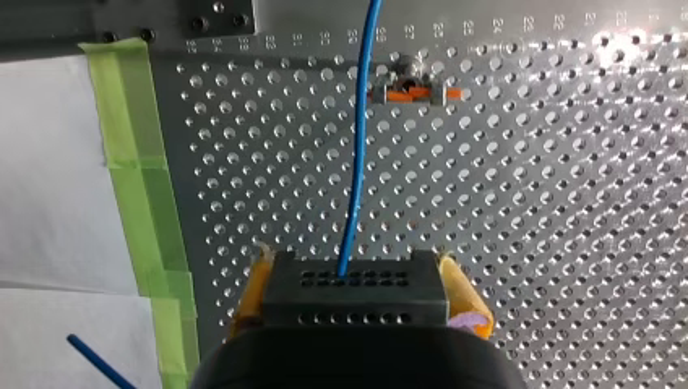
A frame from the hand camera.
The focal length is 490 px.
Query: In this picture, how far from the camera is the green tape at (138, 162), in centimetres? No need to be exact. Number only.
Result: 40
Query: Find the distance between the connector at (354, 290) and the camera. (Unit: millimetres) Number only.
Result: 107
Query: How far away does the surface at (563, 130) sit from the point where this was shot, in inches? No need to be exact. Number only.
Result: 14
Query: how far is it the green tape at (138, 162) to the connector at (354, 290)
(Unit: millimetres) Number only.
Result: 340
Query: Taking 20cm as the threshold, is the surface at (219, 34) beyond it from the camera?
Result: yes
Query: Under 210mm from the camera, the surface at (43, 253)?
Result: no
